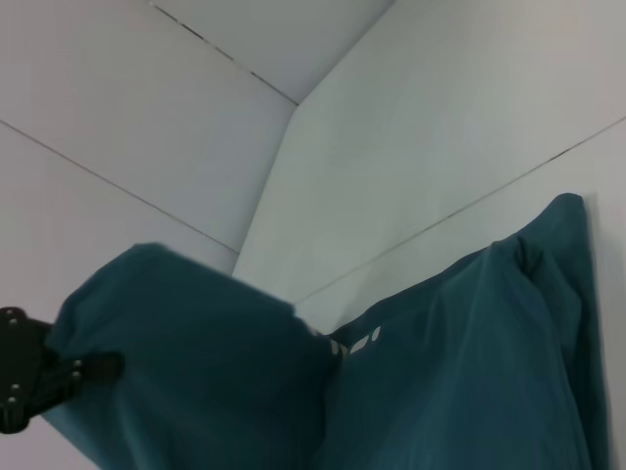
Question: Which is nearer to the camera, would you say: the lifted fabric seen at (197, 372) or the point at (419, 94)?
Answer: lifted fabric seen at (197, 372)

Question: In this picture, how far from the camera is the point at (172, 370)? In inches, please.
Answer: 17.4

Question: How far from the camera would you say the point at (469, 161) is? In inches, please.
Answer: 21.3

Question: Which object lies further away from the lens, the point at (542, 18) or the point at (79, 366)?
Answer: point at (542, 18)

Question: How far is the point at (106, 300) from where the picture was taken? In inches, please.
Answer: 17.1

